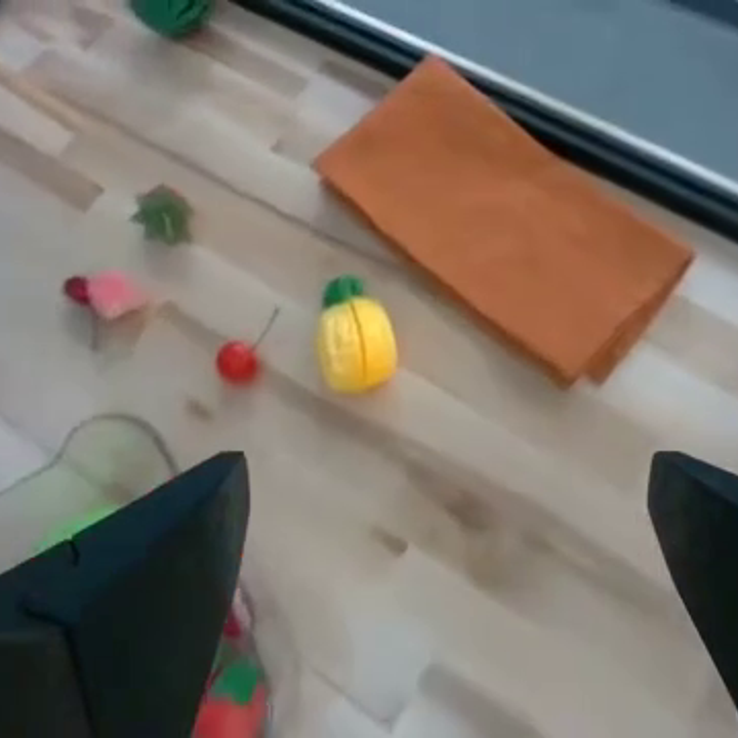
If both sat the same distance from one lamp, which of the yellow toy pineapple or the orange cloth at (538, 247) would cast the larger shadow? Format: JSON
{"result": "the orange cloth"}
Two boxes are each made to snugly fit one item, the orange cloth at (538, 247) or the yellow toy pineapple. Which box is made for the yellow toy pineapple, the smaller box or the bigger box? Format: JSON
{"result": "the smaller box"}
